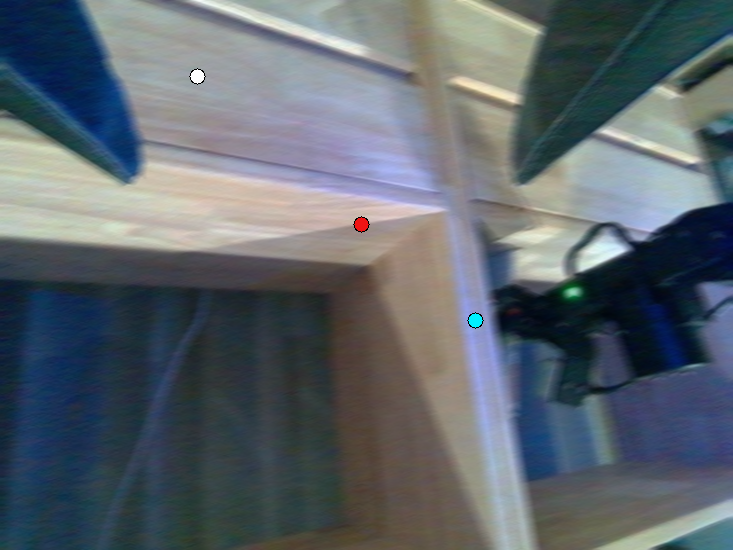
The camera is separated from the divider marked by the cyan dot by 42.2 cm.
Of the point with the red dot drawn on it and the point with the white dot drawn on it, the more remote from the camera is the point with the red dot drawn on it.
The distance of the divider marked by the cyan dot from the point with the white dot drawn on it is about 32.0 cm.
